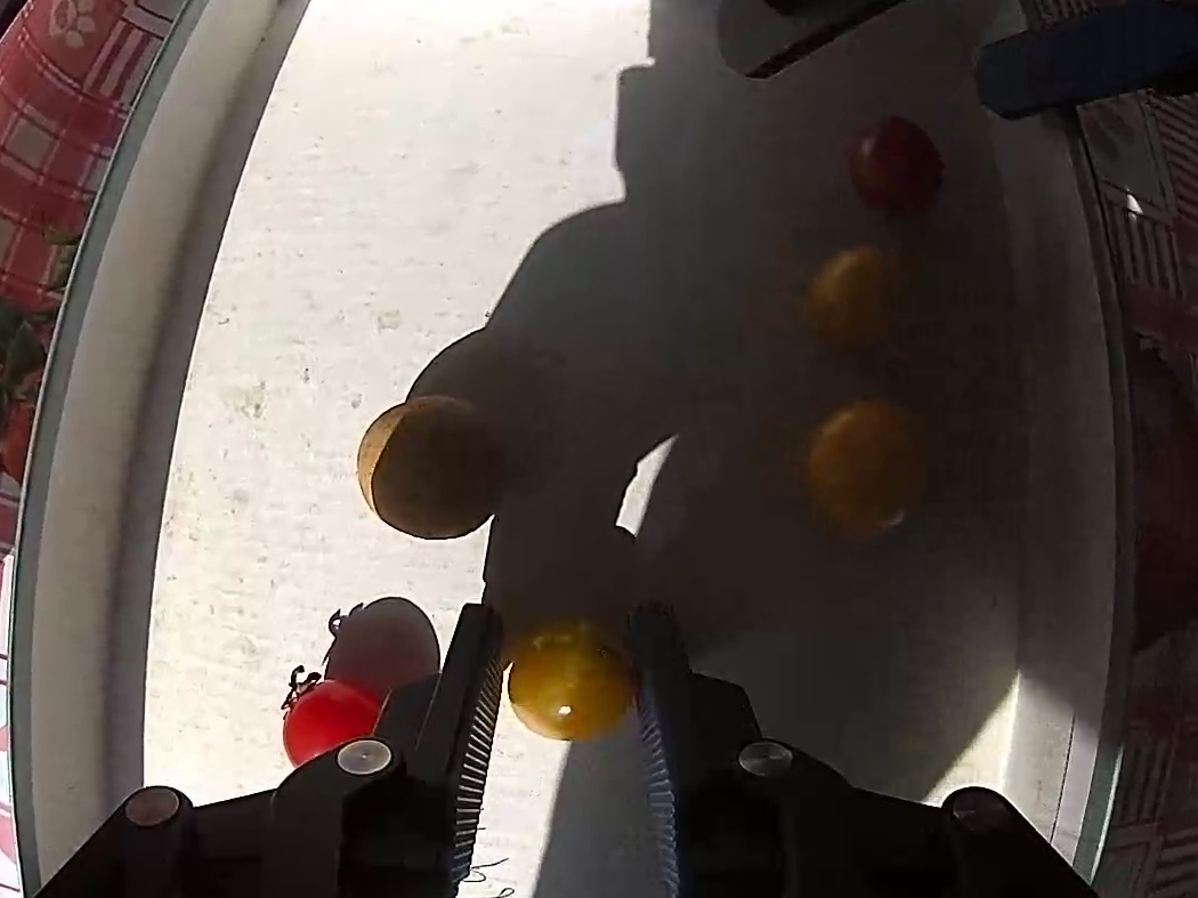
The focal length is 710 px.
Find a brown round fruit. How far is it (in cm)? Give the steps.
Location: (431, 467)
Endpoints: (356, 467), (506, 467)
Span in the image = 506 − 356 = 150 px
True span ≈ 2.6 cm
Distance = focal length × true span / span in the image = 710 × 2.6 / 150 = 12.3 cm
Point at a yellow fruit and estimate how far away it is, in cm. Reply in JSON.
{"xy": [571, 681], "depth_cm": 11.4}
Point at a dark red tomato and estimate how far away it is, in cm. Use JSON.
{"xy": [896, 164], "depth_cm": 13.7}
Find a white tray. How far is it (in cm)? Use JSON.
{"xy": [106, 464], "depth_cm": 13.0}
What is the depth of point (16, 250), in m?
0.13
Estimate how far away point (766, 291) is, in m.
0.14
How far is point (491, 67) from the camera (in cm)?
15.5
